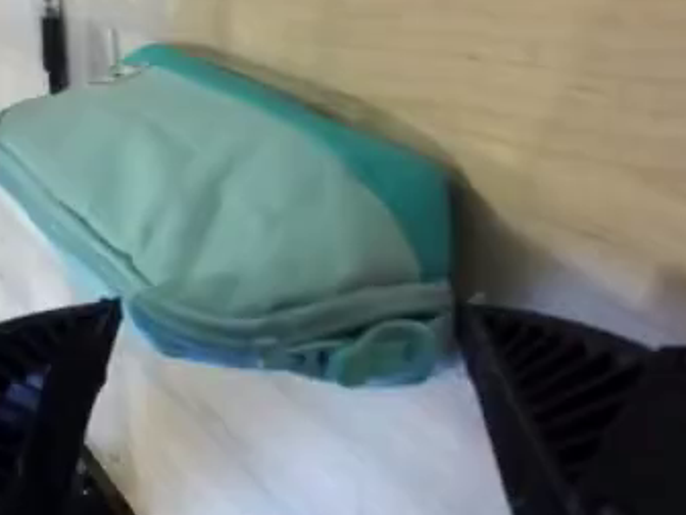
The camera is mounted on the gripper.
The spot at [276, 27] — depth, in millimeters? 286 mm
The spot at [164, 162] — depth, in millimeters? 238 mm
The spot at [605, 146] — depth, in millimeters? 192 mm
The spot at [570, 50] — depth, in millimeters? 194 mm
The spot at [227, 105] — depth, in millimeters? 258 mm
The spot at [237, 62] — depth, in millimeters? 311 mm
